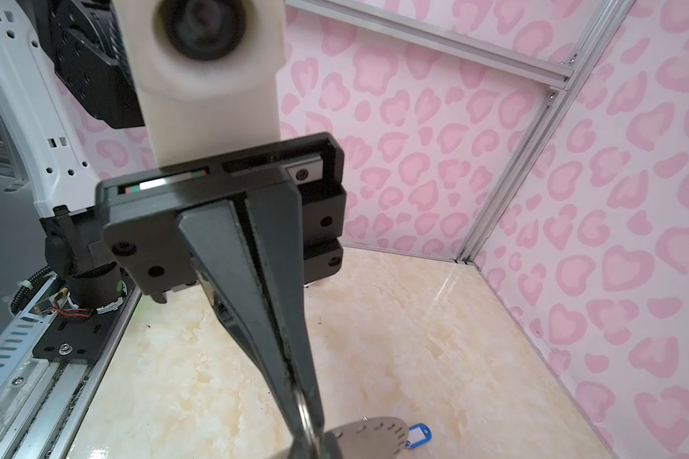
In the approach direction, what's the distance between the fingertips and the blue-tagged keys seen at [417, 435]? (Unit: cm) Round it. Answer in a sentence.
Only counting the approach direction, the blue-tagged keys seen at [417, 435] is forward of the fingertip plane by 21 centimetres.
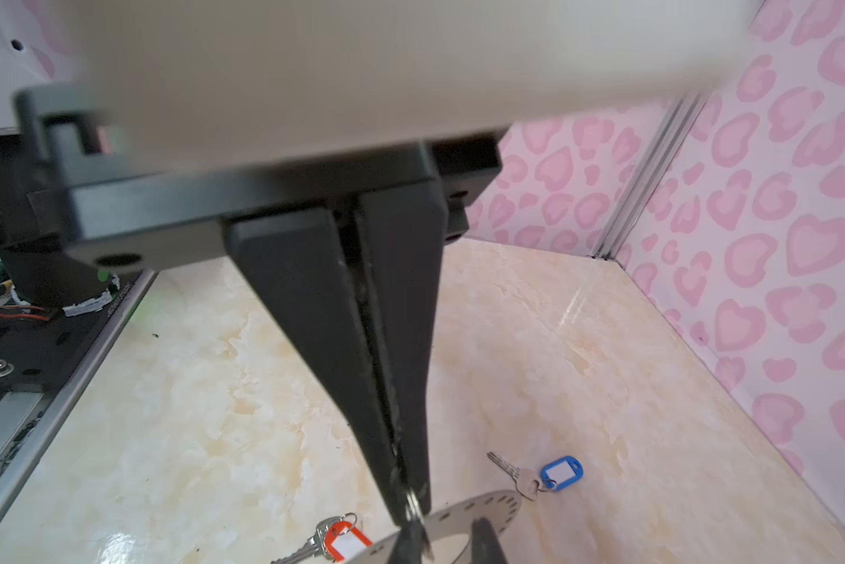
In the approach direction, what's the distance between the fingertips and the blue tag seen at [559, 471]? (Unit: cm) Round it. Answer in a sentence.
Only counting the approach direction, the blue tag seen at [559, 471] is forward of the fingertip plane by 19 centimetres.
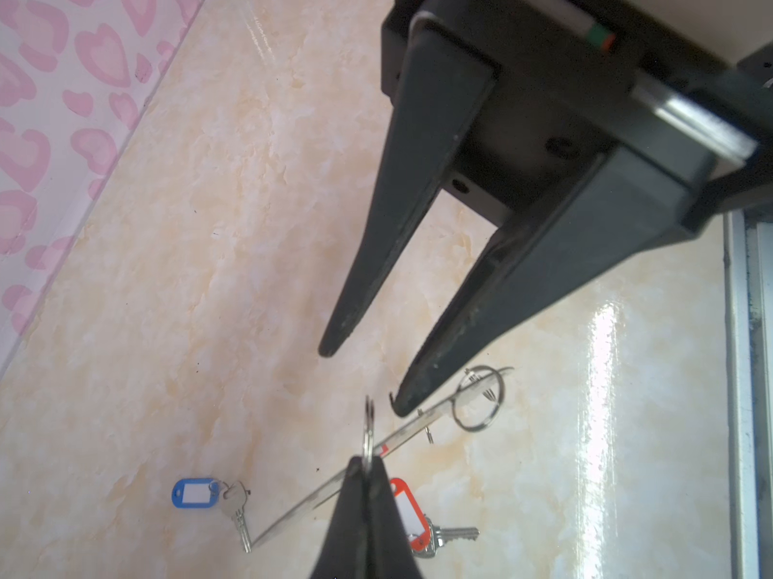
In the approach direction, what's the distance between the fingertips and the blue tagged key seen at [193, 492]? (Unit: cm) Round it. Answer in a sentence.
Only counting the approach direction, the blue tagged key seen at [193, 492] is forward of the fingertip plane by 13 centimetres.
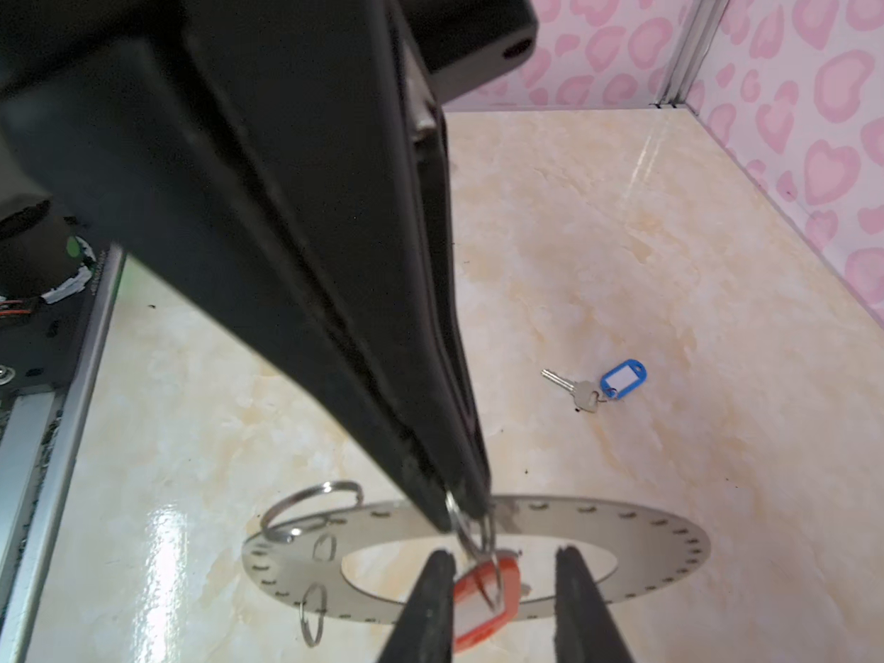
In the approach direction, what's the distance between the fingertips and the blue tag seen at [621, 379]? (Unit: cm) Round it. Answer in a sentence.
Only counting the approach direction, the blue tag seen at [621, 379] is forward of the fingertip plane by 27 centimetres.
